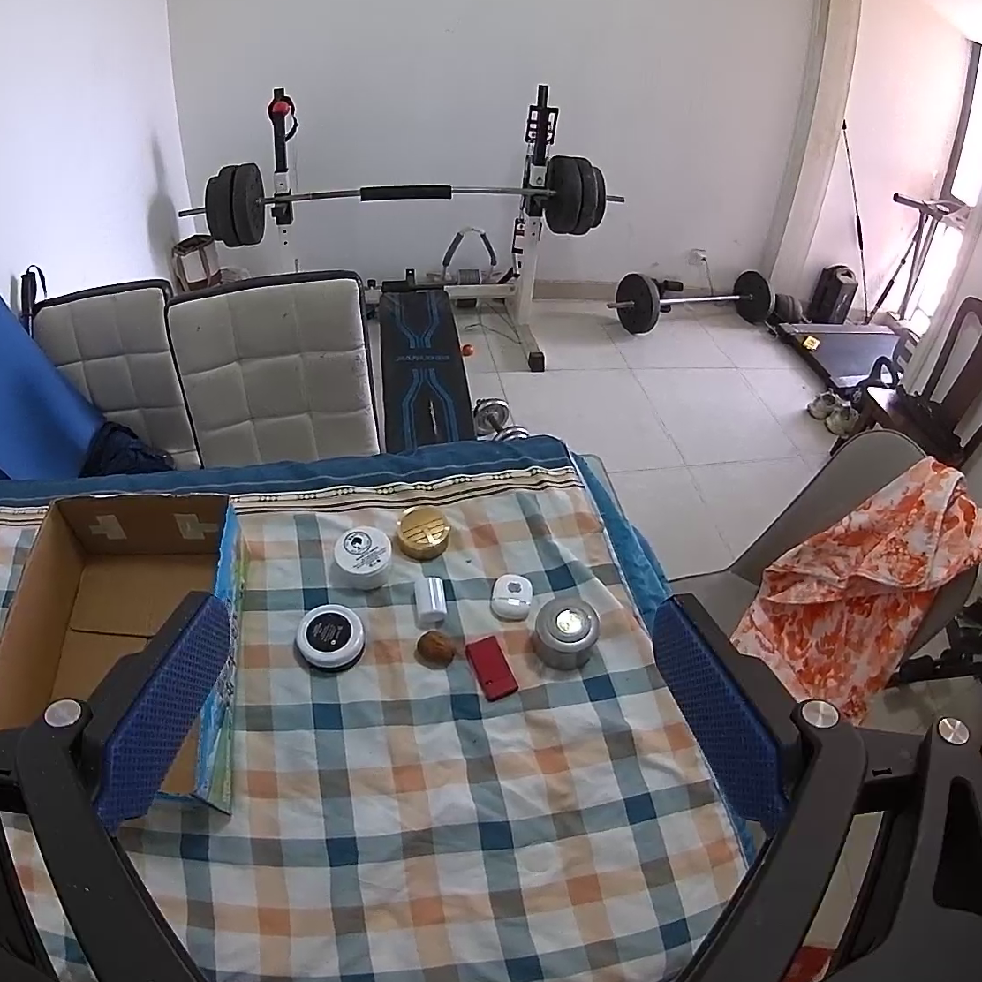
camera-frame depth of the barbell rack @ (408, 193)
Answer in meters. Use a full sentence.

The camera is separated from the barbell rack @ (408, 193) by 1.928 m.

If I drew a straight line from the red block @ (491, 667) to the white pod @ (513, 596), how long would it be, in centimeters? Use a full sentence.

The straight-line distance between the red block @ (491, 667) and the white pod @ (513, 596) is 9.4 cm.

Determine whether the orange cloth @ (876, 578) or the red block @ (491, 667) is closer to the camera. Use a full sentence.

For the orange cloth @ (876, 578) versus the red block @ (491, 667), closer to the camera is the red block.

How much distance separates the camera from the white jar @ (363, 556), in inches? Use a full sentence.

Seen from the camera, the white jar @ (363, 556) lies at a depth of 25.1 in.

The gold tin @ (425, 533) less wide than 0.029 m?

No.

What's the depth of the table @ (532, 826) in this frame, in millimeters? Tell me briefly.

The table @ (532, 826) is at a depth of 432 mm.

